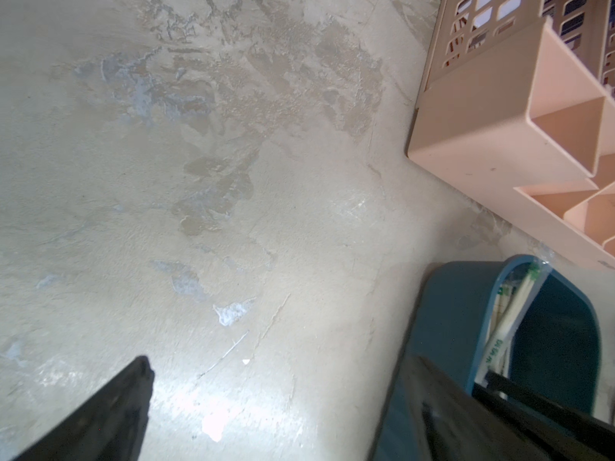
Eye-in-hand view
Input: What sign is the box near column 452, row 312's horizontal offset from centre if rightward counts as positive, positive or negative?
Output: positive
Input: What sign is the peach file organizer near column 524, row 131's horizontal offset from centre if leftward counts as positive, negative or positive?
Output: negative
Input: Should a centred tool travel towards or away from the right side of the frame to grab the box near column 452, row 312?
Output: towards
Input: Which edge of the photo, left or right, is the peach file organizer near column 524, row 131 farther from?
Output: left
